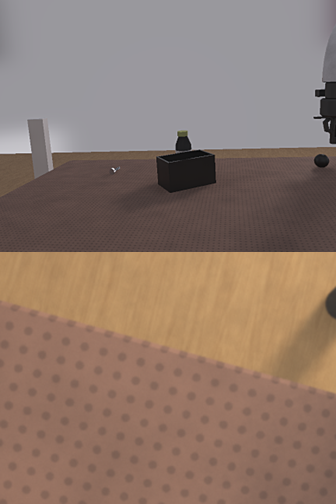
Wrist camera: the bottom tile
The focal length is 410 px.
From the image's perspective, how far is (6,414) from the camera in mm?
209

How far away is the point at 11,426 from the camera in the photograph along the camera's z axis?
0.685ft

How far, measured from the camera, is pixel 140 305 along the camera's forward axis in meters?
1.147

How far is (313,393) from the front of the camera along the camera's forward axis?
18.4cm

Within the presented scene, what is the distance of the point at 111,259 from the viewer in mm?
1159

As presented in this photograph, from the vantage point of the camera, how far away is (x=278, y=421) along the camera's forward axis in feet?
0.613

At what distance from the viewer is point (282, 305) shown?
107.8 cm

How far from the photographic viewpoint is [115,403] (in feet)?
0.657
